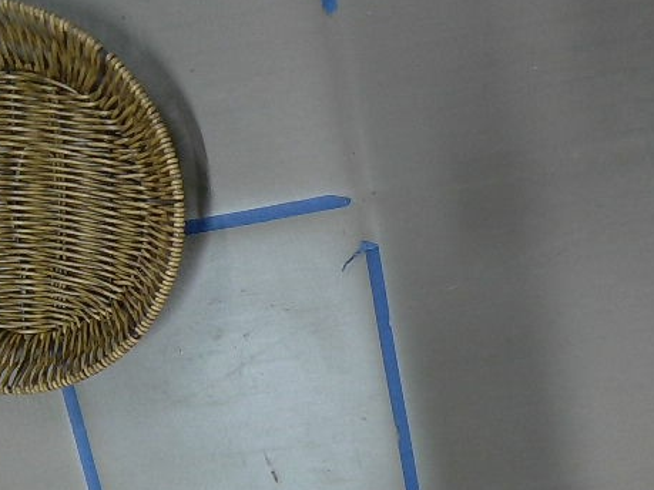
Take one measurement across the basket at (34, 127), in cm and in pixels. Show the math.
Physical size ~ 23.9 cm
Opposite edges: (47, 13), (47, 389)
Size in the image = 389 - 13 = 376 px
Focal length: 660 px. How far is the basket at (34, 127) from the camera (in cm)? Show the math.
Depth = focal length * physical size / size in the image = 660 * 23.9 / 376 = 42.0 cm
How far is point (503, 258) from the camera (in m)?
0.46
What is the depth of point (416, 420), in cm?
48.5
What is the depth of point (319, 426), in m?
0.49
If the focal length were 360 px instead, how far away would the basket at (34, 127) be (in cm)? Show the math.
Depth = focal length * physical size / size in the image = 360 * 23.9 / 376 = 22.9 cm
